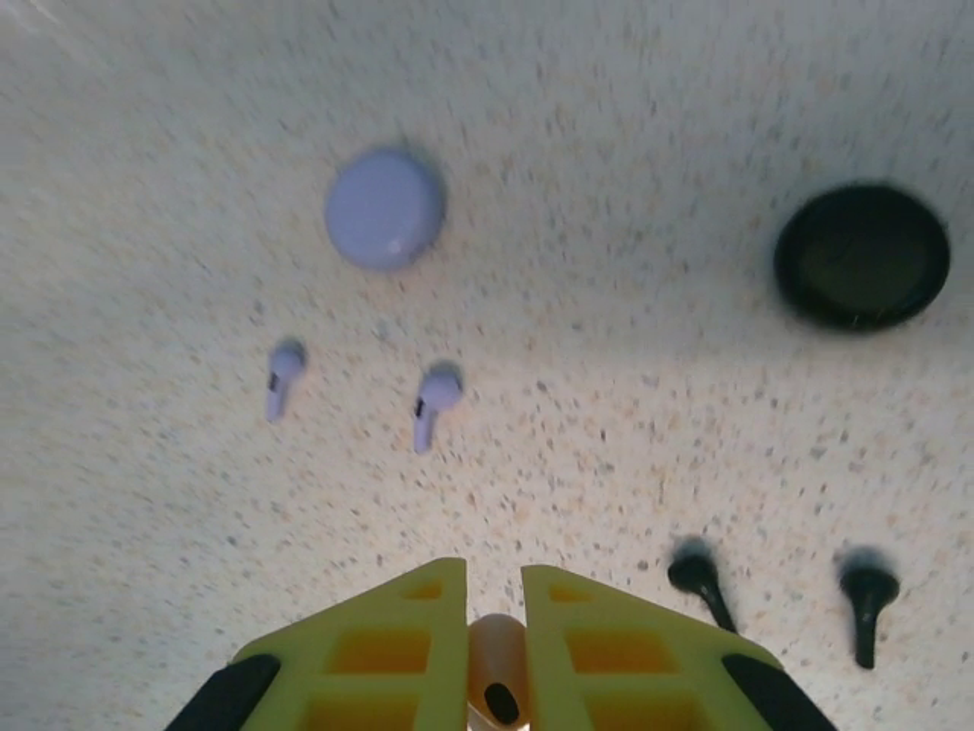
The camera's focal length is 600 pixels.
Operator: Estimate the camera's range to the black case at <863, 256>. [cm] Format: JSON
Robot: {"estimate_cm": 18.5}
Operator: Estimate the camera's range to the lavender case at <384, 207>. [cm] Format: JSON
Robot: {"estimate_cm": 23.4}
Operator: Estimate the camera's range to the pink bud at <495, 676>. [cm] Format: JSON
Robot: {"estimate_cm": 9.2}
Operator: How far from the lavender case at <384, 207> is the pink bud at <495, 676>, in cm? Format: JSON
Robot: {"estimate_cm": 18.6}
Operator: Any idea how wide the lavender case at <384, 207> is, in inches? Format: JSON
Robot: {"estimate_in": 1.9}
